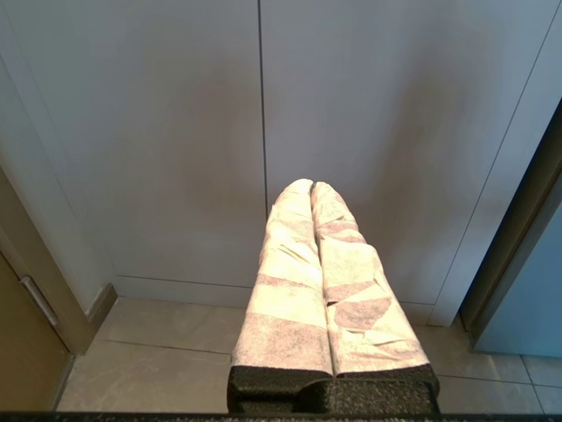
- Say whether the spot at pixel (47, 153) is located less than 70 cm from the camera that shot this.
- No
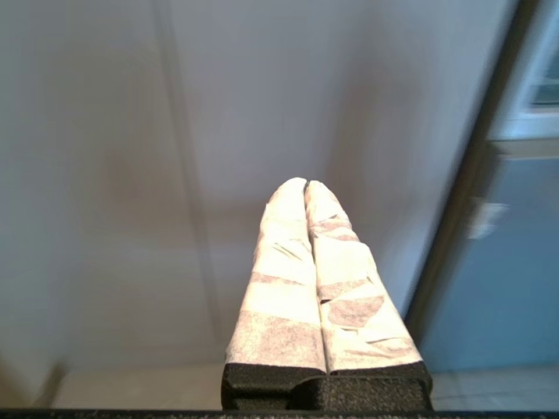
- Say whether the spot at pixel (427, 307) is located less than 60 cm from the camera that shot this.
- No
